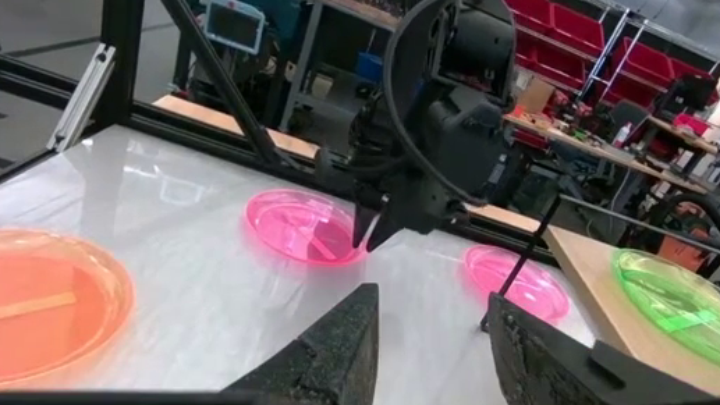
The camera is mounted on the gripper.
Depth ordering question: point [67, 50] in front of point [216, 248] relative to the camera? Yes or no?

No

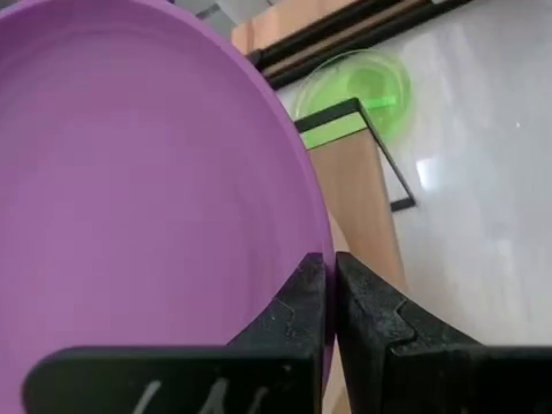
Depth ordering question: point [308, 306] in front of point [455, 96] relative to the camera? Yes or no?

Yes

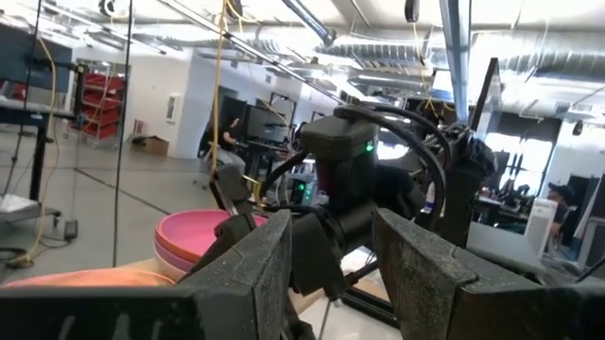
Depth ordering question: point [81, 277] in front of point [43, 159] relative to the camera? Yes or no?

Yes

